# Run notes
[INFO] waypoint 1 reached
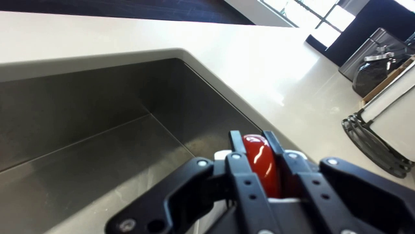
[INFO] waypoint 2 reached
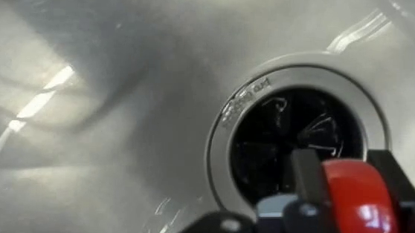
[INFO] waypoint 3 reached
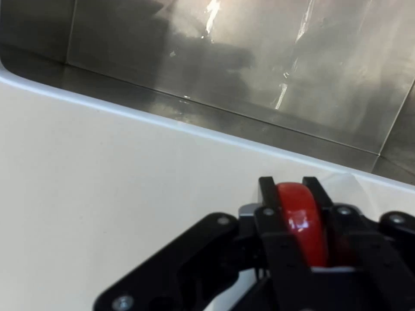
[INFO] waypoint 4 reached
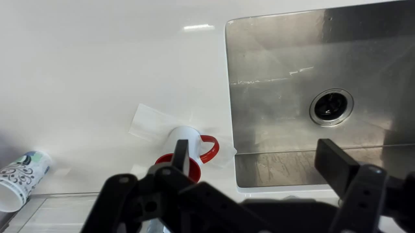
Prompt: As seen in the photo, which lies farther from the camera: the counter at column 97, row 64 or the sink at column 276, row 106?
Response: sink

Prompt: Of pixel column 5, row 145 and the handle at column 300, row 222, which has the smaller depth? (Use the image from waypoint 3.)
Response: handle at column 300, row 222

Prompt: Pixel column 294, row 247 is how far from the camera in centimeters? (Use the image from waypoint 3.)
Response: 9.5

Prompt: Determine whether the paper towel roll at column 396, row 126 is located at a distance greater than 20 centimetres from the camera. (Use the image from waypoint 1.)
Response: Yes.

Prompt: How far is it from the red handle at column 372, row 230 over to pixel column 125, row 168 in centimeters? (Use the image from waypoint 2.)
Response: 21.7

